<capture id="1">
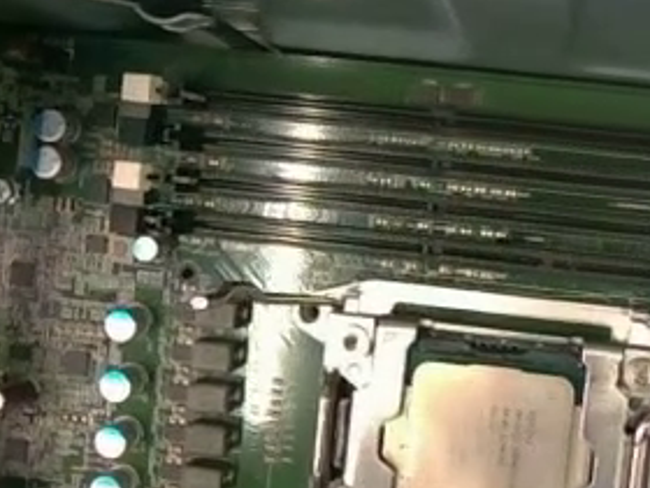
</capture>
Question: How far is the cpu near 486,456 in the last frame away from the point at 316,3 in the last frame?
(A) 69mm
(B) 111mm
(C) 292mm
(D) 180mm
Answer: B

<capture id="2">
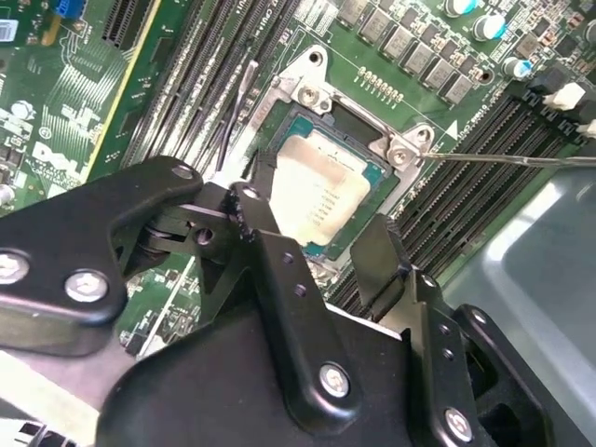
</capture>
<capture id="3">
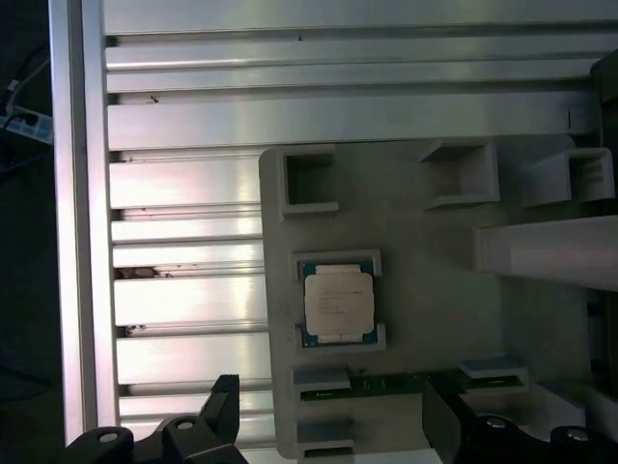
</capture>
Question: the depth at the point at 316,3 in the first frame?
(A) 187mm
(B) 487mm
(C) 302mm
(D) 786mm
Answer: A

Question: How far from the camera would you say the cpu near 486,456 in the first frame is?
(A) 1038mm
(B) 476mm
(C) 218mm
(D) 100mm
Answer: C

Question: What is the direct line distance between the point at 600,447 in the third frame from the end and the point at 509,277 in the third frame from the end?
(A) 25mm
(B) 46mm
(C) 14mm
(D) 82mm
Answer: B

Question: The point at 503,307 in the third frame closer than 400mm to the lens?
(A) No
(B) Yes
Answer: B

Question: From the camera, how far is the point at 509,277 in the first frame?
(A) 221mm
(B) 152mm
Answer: A

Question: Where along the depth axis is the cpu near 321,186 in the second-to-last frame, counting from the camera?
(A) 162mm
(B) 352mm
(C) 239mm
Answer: A

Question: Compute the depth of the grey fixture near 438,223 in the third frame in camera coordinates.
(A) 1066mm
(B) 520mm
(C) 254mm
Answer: C

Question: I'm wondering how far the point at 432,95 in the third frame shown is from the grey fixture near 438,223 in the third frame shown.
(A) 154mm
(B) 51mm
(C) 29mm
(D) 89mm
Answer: D

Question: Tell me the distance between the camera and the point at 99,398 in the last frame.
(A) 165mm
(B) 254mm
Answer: B

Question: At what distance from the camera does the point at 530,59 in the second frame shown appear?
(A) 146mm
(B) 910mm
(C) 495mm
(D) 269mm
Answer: A

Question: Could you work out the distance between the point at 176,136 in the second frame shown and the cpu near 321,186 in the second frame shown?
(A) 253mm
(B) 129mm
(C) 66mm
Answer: C

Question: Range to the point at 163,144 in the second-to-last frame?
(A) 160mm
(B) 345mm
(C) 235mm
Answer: A

